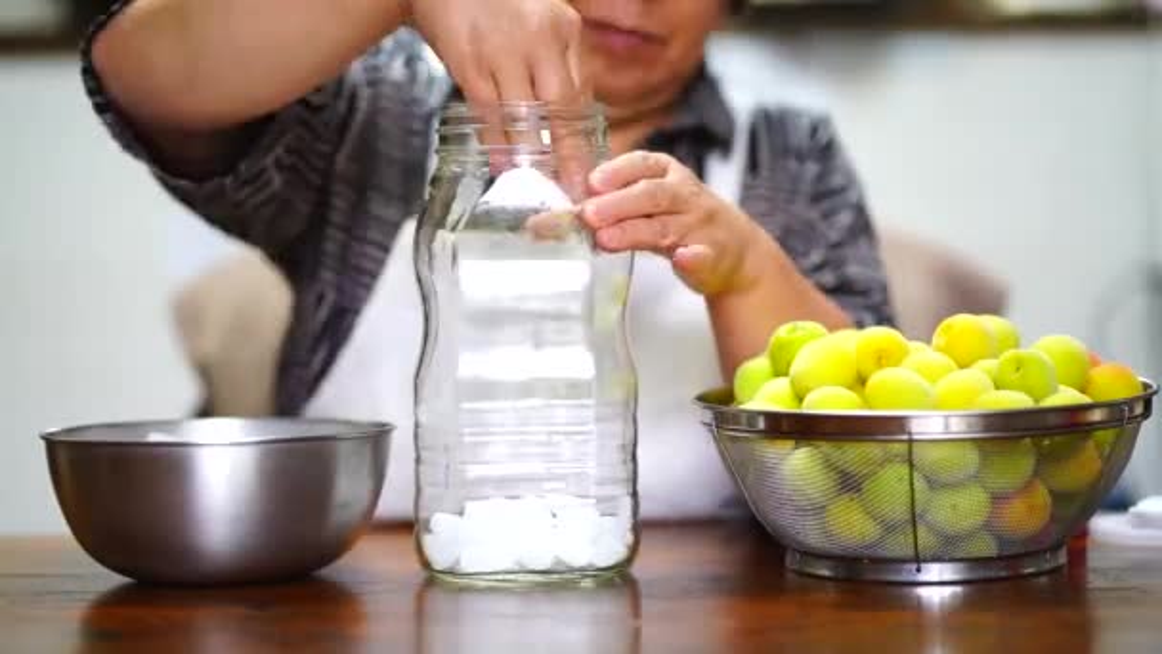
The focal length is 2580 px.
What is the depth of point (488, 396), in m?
1.508
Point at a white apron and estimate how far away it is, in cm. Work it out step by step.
Pixel: (652, 348)
Opposite edges: (323, 379), (717, 371)
Size in pixels = sqrt((717 - 323)^2 + (379 - 371)^2) = 394 px
Physical size: about 30.3 cm
Distance from the camera = focal length * physical size / size in pixels = 2580 * 30.3 / 394 = 198.4 cm
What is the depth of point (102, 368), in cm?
278.5
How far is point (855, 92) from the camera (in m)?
2.790
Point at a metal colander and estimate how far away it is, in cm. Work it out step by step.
Pixel: (927, 482)
Opposite edges: (740, 486), (1115, 482)
Size in pixels = sqrt((1115 - 740)^2 + (486 - 482)^2) = 375 px
Physical size: about 20.0 cm
Distance from the camera = focal length * physical size / size in pixels = 2580 * 20.0 / 375 = 137.6 cm
